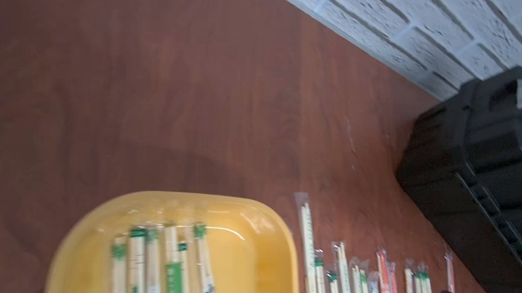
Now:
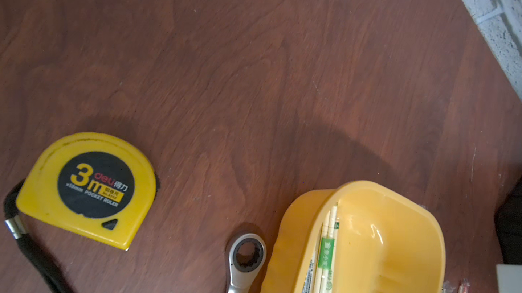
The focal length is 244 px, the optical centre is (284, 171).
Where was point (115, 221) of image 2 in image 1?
out of view
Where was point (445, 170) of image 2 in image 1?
[317, 150]
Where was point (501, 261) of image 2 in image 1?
[421, 215]
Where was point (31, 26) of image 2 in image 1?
out of view
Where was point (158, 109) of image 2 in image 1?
out of view
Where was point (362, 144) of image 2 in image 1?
[197, 156]
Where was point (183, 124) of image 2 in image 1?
out of view
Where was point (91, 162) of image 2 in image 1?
out of view
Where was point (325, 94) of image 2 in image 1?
[131, 121]
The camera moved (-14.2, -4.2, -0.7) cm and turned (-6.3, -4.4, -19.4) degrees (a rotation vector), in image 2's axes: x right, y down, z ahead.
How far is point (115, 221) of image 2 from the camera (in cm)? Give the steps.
Same point in image 1: out of view, so can't triangulate
Estimated depth ≈ 13.8 cm
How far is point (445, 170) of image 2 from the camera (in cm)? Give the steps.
Same point in image 1: (317, 150)
Lens distortion: small
Corrected for the turn = (317, 150) rotated by (6.3, 4.4, 19.4) degrees = (346, 138)
Shift in x = 346 − 445 = -99 px
Pixels from centre = 346 − 284 = 62 px
Depth = (focal length × move right − pixels from centre × move ahead) ÷ shift = (244 × (-14.2) − 62 × (-0.7)) ÷ (-99) = (-3464.8 − (-43.4)) ÷ (-99) = -3421.4 ÷ (-99) = 34.6 cm
